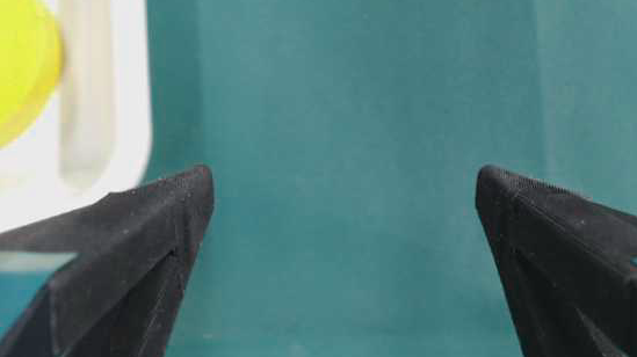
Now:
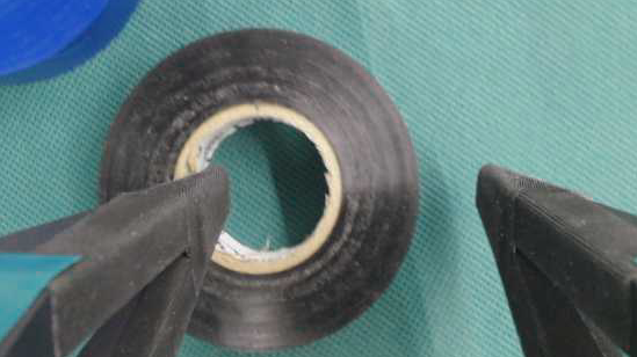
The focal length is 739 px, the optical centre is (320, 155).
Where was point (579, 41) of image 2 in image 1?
out of view
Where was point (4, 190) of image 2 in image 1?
out of view
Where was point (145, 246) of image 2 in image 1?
on the gripper
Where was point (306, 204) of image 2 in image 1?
out of view
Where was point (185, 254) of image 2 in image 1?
on the gripper
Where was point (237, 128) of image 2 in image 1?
out of view
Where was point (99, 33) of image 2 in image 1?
out of view
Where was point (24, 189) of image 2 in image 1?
out of view
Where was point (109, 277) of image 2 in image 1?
on the gripper
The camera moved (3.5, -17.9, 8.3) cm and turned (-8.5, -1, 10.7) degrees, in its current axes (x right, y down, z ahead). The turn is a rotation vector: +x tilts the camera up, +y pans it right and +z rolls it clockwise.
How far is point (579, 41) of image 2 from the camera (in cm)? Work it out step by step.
In image 1: out of view, so can't triangulate
Estimated depth ≈ 17.4 cm
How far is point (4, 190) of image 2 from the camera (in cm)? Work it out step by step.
In image 1: out of view, so can't triangulate
Estimated depth ≈ 17.9 cm
